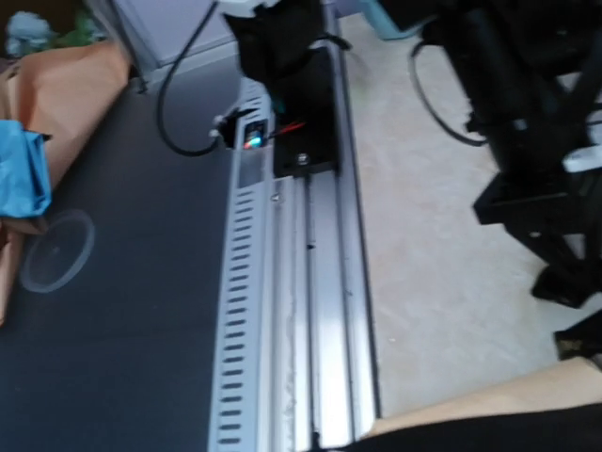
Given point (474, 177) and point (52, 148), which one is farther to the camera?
point (52, 148)

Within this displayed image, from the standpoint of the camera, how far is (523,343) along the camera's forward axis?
306 mm

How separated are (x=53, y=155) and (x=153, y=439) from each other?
0.417 meters

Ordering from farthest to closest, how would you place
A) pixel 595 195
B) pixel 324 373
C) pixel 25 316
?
pixel 25 316 > pixel 324 373 > pixel 595 195

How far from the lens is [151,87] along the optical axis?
2.271 ft

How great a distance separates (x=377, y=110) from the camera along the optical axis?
1.604 ft

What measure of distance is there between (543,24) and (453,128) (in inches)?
9.56

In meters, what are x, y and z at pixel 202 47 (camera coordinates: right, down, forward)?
(-0.140, -0.268, 0.687)

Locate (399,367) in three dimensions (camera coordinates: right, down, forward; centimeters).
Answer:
(7.3, 10.1, 33.0)

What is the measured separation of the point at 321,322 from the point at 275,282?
0.195ft

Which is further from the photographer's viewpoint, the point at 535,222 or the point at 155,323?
the point at 155,323

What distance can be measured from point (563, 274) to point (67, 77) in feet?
2.203

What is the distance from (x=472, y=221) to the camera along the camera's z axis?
0.375 meters

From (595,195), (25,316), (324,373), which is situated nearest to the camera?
(595,195)

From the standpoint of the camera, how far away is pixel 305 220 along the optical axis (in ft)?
1.437

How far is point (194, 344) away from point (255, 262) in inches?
3.56

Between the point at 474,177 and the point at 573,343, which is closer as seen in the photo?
the point at 573,343

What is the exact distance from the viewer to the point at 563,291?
30.6 cm

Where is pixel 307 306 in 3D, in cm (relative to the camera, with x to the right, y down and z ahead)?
(0.9, 6.5, 38.5)

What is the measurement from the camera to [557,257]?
29.5 centimetres

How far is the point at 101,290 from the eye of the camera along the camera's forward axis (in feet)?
1.582

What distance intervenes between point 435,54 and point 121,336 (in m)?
0.445

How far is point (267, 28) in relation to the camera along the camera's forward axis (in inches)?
15.56
